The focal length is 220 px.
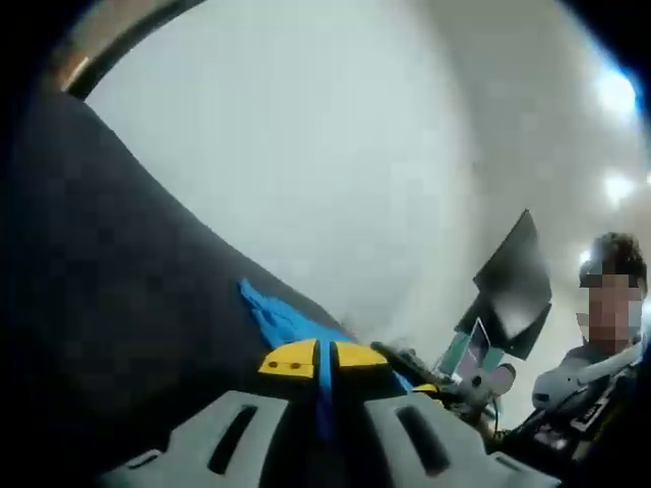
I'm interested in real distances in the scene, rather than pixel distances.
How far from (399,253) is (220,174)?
0.960 metres

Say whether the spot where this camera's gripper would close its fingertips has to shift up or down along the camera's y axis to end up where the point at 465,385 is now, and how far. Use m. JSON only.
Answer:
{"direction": "down", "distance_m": 0.222}

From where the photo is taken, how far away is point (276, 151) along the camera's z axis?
0.581 m

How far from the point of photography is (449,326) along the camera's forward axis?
2072mm

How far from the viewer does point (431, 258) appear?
141.0cm

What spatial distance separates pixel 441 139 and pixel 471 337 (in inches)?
41.38

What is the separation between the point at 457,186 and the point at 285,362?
163.1cm

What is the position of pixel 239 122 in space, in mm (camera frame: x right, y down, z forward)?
(-249, -335, 483)

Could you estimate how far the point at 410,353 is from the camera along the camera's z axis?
158.0 cm

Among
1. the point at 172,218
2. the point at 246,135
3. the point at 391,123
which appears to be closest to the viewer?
the point at 172,218

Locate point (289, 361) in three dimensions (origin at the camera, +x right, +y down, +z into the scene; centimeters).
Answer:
(-1.8, 5.1, 8.2)

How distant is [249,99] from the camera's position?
1.532ft

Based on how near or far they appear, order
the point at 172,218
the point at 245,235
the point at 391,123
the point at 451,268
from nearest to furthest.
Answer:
the point at 172,218
the point at 245,235
the point at 391,123
the point at 451,268

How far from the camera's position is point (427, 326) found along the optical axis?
185.6cm

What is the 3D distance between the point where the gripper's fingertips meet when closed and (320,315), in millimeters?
619

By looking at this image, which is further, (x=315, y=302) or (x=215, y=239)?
(x=315, y=302)

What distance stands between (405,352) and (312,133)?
5.778 feet

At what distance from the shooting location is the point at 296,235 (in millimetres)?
735

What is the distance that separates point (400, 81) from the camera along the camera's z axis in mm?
715

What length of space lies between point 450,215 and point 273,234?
1277 millimetres

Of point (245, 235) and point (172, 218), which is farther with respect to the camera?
point (245, 235)

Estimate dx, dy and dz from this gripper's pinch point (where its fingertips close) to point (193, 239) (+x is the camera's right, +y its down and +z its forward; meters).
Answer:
(-0.251, -0.060, 0.218)

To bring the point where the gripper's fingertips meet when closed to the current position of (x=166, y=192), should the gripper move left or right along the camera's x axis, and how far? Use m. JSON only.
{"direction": "left", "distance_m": 0.409}

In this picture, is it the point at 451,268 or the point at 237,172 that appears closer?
the point at 237,172

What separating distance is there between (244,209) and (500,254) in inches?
33.62

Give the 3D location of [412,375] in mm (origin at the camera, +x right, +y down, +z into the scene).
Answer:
(515, 821, 1096)

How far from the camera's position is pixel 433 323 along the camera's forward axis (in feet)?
6.241
